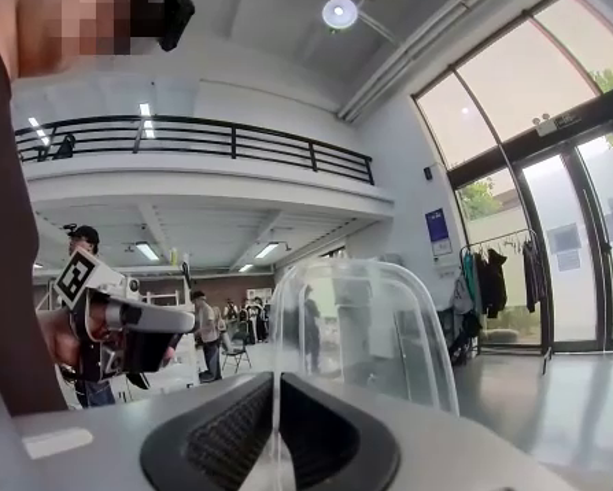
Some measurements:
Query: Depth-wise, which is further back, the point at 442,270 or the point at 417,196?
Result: the point at 417,196
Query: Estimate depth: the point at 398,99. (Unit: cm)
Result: 335 cm
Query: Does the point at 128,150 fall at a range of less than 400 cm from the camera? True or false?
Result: true
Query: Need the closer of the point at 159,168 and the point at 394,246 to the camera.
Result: the point at 159,168
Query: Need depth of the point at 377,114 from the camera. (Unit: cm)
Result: 379 cm
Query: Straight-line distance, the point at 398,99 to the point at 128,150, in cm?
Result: 436 cm
